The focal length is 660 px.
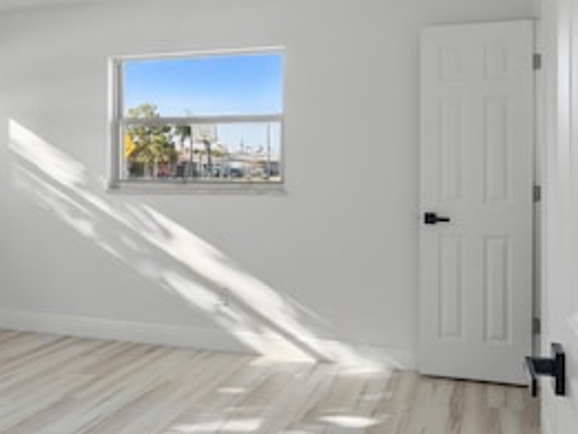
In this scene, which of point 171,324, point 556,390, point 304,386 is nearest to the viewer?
point 556,390

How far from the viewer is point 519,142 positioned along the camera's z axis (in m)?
3.80

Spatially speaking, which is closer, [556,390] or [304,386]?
[556,390]

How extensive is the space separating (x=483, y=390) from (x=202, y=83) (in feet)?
8.66

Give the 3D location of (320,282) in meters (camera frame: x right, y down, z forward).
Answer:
(0.19, 0.41, 4.33)

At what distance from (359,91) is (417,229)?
3.05 feet

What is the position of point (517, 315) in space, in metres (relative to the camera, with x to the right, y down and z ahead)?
(1.27, 0.54, 3.87)

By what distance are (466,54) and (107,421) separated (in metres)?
2.79

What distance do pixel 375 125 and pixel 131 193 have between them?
5.81 feet

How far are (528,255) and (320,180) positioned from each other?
131 centimetres

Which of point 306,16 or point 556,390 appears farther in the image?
point 306,16

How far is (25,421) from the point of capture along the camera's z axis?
125 inches

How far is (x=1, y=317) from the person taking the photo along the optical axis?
4.97m

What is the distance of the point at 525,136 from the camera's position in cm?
378

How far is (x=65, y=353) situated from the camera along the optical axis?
14.3 ft

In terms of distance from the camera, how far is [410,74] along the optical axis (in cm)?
408

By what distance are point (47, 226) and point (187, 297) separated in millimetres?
1218

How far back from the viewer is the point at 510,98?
3795mm

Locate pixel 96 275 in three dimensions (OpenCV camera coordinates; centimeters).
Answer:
(-139, 41, 473)

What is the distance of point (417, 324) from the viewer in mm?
4137

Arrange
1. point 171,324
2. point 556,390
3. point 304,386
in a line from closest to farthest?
point 556,390
point 304,386
point 171,324

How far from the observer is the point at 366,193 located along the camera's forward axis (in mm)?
4219

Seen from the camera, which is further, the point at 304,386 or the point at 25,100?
the point at 25,100
